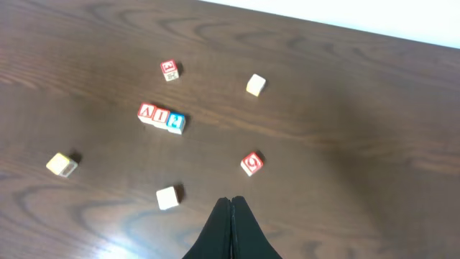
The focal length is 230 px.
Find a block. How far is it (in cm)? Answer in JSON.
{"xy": [61, 165], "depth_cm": 42.2}
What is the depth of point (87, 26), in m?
0.579
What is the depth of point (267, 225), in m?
0.427
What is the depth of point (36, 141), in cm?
46.7
